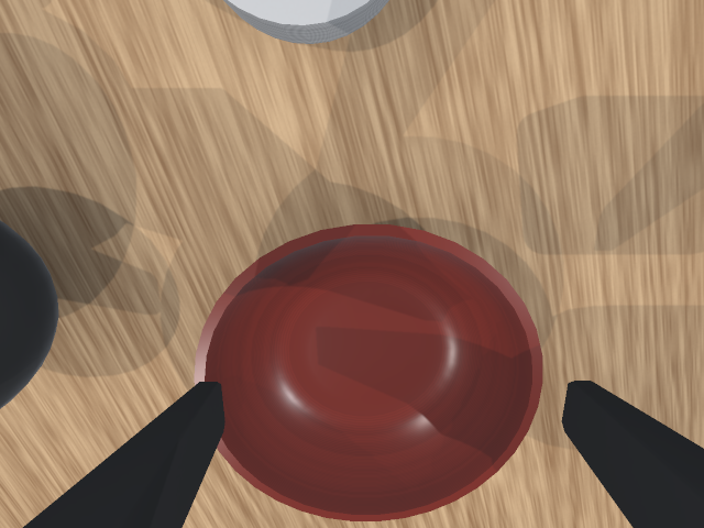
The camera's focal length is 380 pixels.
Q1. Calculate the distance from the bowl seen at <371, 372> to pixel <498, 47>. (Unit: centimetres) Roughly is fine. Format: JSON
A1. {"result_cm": 11}

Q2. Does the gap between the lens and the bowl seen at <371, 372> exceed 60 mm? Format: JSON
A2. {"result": true}

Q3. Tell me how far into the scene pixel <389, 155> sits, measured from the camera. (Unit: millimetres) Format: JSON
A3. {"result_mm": 117}

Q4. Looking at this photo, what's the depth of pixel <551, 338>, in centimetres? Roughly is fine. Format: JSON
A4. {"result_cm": 14}

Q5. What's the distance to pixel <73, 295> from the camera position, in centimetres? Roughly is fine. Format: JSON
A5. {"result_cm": 13}

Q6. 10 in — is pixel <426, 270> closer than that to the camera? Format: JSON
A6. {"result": true}

